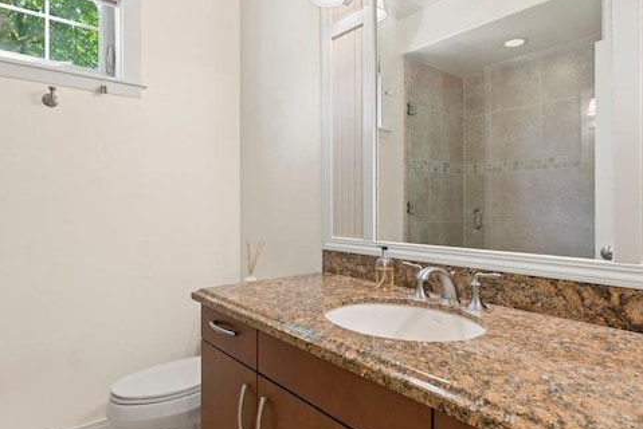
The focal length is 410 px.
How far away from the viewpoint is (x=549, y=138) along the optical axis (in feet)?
3.66

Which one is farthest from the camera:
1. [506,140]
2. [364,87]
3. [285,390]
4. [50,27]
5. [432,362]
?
[50,27]

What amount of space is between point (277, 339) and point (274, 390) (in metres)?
0.13

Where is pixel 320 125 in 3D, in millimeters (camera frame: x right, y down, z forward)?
(-3, -402, 1833)

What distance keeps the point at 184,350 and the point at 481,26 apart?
81.1 inches

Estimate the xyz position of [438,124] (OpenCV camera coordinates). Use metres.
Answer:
(0.42, -0.32, 1.42)

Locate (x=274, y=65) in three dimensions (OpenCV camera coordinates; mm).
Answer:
(-238, -771, 2109)

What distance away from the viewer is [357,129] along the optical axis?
166 cm

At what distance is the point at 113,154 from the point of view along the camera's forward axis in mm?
1995

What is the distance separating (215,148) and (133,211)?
552mm

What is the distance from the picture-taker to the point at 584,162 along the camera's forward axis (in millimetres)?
1032

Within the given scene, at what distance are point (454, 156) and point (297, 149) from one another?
2.72 ft

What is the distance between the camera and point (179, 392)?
1644mm

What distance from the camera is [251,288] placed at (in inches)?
55.4

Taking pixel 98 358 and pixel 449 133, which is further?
pixel 98 358

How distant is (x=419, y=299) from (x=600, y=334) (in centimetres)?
48

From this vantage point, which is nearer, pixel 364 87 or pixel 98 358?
pixel 364 87

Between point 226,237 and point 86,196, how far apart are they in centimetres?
73

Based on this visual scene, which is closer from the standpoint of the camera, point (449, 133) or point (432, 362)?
point (432, 362)

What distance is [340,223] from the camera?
5.69 feet

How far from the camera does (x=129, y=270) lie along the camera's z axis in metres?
2.05

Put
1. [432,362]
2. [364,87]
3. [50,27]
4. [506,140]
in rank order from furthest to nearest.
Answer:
[50,27] → [364,87] → [506,140] → [432,362]

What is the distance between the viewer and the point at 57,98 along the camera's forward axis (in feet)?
6.04
